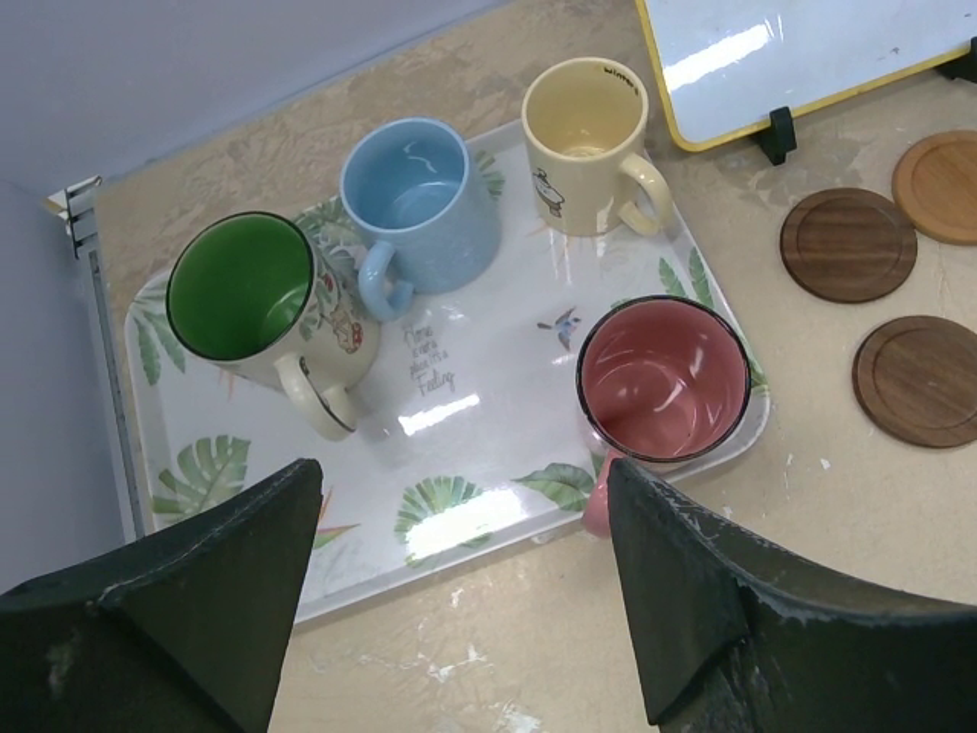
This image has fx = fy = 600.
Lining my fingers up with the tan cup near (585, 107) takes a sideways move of 0.07 meters to the right.
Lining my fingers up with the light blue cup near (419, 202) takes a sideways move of 0.05 meters to the left.
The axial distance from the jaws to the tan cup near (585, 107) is 0.34 meters.
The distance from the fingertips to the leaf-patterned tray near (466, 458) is 0.28 meters.
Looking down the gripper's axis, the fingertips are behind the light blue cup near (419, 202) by 0.34 meters.
